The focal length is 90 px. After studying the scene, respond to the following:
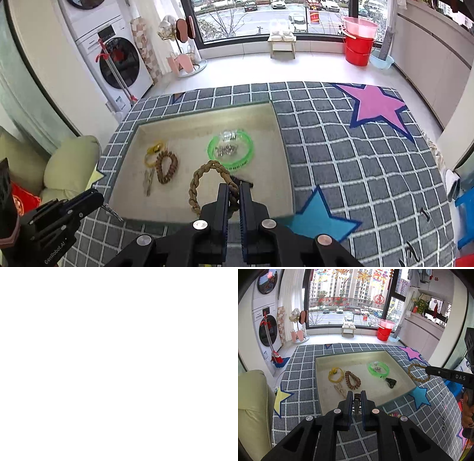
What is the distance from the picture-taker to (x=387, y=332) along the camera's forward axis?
177.8 cm

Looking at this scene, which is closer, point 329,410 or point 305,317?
point 329,410

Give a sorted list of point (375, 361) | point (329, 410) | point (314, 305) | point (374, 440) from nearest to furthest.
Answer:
point (374, 440) < point (329, 410) < point (375, 361) < point (314, 305)

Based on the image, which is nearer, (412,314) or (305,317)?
(305,317)

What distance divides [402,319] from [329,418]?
2.400 m

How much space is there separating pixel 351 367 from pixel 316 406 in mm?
173

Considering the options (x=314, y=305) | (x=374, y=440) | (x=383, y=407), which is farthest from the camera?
(x=314, y=305)

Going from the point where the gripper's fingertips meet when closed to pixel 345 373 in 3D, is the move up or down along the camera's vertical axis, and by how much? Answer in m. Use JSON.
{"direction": "up", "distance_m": 0.025}

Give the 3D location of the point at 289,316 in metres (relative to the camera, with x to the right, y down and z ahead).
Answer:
(-1.219, -0.970, 1.095)

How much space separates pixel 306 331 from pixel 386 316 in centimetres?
186.7

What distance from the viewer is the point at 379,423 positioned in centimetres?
6.0

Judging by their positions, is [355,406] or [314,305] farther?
[314,305]

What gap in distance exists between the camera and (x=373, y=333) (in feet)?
6.704

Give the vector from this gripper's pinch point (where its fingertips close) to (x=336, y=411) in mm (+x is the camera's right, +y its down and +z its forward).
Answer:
(-17, 2, -58)

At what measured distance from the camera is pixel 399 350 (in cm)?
48.6

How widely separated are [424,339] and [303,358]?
1.902 meters

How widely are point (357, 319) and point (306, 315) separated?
1.110m

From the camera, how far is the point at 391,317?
6.120 ft

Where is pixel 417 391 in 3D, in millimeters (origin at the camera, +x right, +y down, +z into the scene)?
(224, 79, 276)

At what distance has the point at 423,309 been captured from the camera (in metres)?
1.346

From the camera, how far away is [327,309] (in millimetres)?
1529

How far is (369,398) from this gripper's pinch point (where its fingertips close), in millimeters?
115

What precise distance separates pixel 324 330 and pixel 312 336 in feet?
0.932

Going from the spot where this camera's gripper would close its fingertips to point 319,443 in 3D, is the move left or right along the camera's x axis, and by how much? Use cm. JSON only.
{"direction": "left", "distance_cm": 2.2}

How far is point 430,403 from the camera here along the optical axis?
23.8 cm

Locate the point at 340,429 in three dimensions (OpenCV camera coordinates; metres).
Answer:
(-0.013, 0.048, 0.062)

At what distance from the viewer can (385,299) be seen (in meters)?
1.540
